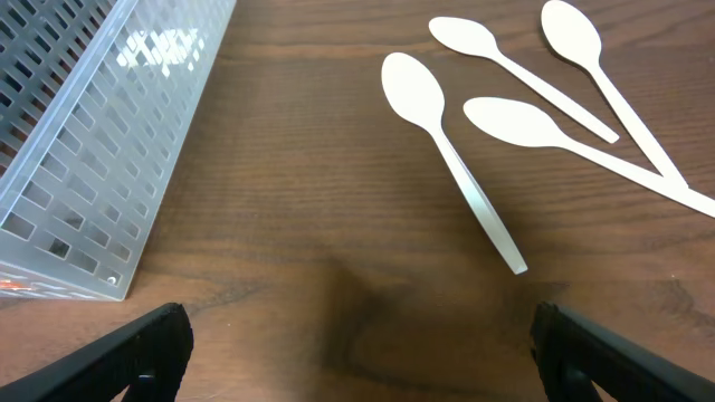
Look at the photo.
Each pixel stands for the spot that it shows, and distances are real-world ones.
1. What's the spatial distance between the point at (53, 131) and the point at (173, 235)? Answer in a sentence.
Measured in 3D, the distance from the point at (53, 131) to the point at (173, 235) is 84 mm.
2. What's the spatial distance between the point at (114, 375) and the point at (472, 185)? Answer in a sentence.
Measured in 3D, the distance from the point at (114, 375) to the point at (472, 185) is 193 mm.
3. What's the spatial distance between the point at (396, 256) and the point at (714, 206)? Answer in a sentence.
Measured in 3D, the distance from the point at (396, 256) to the point at (714, 206) is 178 mm.
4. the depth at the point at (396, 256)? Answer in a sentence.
Looking through the camera, the point at (396, 256) is about 198 mm away.
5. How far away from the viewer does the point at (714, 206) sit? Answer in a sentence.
Measured from the camera, the point at (714, 206) is 199 mm away.
